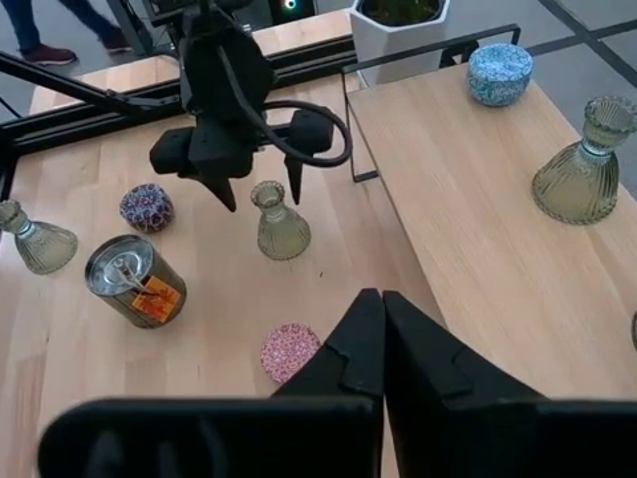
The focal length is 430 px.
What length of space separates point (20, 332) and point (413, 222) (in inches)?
19.57

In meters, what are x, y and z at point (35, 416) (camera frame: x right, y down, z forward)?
(-0.308, 0.193, 0.483)

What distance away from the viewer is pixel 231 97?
328 millimetres

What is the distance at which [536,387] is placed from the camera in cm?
28.5

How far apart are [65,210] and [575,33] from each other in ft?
7.491

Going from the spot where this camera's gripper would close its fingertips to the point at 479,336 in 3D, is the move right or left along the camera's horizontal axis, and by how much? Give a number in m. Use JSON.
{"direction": "right", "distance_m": 0.102}

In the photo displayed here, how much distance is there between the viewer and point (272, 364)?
433 millimetres

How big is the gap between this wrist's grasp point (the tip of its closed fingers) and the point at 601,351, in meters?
0.265

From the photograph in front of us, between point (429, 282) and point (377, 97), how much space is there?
230mm

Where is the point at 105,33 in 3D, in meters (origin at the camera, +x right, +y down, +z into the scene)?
(-1.131, -1.094, 2.339)

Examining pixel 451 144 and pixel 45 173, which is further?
pixel 45 173

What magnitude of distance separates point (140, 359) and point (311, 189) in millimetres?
300

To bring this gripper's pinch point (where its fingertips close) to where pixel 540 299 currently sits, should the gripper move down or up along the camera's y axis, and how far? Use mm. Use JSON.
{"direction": "down", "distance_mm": 28}

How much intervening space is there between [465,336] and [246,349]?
263mm

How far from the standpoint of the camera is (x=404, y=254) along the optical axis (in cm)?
52.3

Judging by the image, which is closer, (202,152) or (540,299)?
(540,299)

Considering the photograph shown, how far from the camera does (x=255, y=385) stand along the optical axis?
464 millimetres

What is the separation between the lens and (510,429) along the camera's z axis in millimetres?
40

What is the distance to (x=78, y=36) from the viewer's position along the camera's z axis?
242.4 cm

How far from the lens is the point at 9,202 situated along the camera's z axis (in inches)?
21.28

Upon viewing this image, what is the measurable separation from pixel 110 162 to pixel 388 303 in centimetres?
70.0

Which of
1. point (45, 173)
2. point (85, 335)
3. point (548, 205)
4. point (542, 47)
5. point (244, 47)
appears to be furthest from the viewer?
point (542, 47)

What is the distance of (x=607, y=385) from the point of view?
0.911 feet

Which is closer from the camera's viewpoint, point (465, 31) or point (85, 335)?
point (85, 335)

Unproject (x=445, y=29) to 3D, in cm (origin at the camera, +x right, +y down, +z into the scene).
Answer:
(16.8, -27.6, 55.4)

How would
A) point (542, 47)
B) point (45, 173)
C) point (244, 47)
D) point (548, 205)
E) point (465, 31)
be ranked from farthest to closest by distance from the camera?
point (465, 31)
point (542, 47)
point (45, 173)
point (548, 205)
point (244, 47)

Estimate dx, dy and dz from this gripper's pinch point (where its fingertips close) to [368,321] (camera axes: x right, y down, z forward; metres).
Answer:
(-0.007, -0.002, -0.024)
